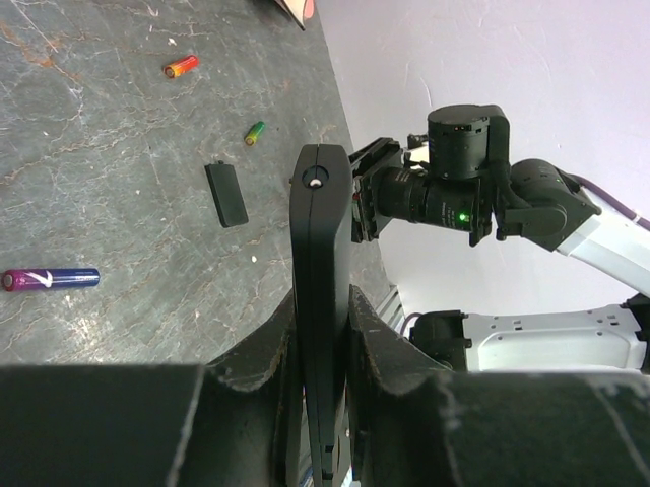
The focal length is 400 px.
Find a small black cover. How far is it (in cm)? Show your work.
Location: (225, 193)
Edges: (217, 163), (235, 225)
Size in the image = √((235 − 217)² + (225 − 163)²) = 65 px
Real size ≈ 5.8 cm
Depth = focal length × real size / size in the image = 400 × 5.8 / 65 = 35.7 cm
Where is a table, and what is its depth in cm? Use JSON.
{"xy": [91, 183], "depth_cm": 23.7}
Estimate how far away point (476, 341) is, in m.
0.490
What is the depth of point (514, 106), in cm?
73.8
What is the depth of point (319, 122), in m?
0.645
